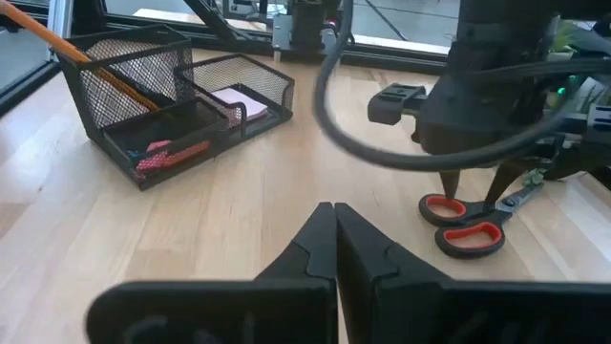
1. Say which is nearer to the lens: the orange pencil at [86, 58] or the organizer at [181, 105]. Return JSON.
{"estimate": "orange pencil"}
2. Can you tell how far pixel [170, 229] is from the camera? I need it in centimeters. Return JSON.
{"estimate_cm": 25.1}
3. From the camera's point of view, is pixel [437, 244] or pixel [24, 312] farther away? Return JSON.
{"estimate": "pixel [437, 244]"}
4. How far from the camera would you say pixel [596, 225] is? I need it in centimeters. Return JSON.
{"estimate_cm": 33.1}
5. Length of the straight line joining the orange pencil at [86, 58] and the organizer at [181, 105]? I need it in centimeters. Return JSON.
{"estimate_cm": 10.3}
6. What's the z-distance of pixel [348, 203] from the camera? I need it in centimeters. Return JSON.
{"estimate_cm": 30.5}
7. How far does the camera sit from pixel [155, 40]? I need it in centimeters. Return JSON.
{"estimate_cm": 31.4}
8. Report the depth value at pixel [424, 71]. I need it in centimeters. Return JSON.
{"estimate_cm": 60.1}
